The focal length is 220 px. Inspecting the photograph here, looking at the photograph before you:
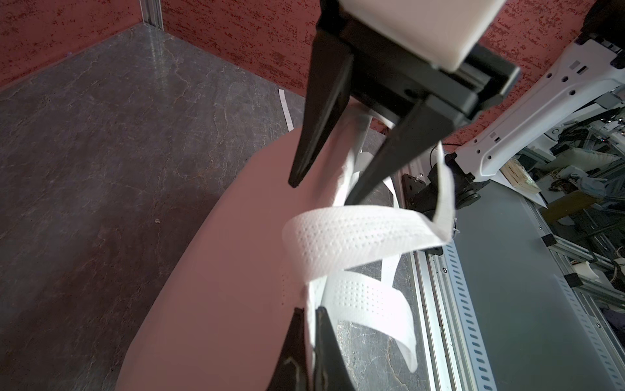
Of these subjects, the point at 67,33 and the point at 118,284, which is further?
the point at 67,33

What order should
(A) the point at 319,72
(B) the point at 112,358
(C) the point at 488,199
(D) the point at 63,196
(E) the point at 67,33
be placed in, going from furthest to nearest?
1. (C) the point at 488,199
2. (E) the point at 67,33
3. (D) the point at 63,196
4. (B) the point at 112,358
5. (A) the point at 319,72

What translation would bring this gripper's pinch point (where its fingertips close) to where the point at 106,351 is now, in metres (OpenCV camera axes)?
(-0.205, 0.098, 0.124)

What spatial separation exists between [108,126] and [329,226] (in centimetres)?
44.3

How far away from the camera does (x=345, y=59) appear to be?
11.1 centimetres

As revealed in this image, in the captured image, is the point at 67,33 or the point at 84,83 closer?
the point at 84,83

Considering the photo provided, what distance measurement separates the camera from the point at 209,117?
1.460 ft

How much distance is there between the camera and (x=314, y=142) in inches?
4.91

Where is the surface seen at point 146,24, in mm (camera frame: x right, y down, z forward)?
(-398, -386, 532)

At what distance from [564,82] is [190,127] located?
22.34 inches

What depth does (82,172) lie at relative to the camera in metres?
0.303

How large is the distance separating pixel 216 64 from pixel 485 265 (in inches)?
31.01

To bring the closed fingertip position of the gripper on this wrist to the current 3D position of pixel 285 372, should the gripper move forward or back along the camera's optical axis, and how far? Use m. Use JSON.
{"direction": "back", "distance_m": 0.034}

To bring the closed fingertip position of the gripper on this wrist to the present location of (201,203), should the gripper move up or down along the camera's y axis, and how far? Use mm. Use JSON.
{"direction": "up", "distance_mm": 36}

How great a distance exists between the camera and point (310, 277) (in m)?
0.080

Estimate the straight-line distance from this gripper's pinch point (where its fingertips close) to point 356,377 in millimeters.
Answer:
267

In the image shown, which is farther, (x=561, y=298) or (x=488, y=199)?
(x=488, y=199)

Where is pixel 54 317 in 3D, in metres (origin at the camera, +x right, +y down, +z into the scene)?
(-0.257, 0.116, 0.219)

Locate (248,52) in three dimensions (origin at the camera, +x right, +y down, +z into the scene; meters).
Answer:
(-0.175, -0.378, 0.625)

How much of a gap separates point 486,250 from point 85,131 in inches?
32.58

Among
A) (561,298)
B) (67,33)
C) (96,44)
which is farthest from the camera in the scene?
(561,298)

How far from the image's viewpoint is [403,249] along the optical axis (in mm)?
91

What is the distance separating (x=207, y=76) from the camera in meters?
0.514

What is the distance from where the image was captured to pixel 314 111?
0.395 feet

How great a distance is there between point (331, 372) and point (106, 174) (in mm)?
395

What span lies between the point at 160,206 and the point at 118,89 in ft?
0.831

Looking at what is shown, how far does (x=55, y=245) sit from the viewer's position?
250 millimetres
